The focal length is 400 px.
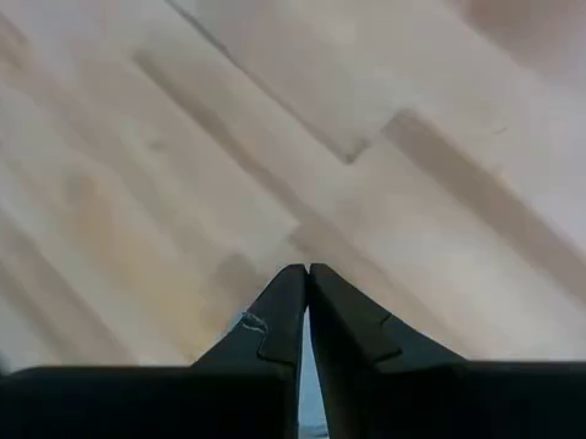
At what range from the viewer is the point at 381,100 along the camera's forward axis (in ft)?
0.685

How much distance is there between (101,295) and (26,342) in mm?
112

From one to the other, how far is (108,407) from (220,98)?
0.737 feet

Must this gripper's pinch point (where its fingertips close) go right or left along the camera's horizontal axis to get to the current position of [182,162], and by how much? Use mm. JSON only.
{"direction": "left", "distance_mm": 77}

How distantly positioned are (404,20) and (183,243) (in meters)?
0.187

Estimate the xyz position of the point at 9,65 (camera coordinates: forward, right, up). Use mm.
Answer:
(289, -217, 118)

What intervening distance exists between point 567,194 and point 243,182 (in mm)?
168

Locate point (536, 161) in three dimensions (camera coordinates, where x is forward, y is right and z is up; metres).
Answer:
(0.192, 0.115, 0.027)

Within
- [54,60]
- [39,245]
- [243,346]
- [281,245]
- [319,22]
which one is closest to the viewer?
[243,346]

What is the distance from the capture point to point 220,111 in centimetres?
24.0

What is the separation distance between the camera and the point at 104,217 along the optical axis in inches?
11.24

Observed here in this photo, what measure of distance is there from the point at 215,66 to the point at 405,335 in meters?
0.211

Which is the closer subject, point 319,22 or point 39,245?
point 319,22

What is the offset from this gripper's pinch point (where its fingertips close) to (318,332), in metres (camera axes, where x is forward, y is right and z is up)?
(-0.017, 0.001, -0.009)

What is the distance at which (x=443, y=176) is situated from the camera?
20.6 centimetres

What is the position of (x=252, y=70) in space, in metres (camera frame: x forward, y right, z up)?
(0.228, -0.024, 0.087)

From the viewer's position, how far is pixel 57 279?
314mm

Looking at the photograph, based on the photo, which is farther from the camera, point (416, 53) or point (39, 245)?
point (39, 245)

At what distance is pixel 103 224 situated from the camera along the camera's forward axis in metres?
0.287

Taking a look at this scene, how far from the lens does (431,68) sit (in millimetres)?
198

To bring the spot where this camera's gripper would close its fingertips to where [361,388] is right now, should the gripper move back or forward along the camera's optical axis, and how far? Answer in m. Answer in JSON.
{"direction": "back", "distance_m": 0.045}

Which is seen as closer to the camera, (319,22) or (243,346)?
(243,346)

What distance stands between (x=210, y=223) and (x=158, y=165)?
54 millimetres

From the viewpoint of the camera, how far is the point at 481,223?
205 mm

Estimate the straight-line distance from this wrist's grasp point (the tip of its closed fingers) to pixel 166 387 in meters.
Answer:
0.078

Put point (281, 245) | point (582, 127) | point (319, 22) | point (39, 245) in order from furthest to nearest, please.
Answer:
point (39, 245) > point (281, 245) > point (319, 22) > point (582, 127)

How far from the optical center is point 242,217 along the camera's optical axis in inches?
9.78
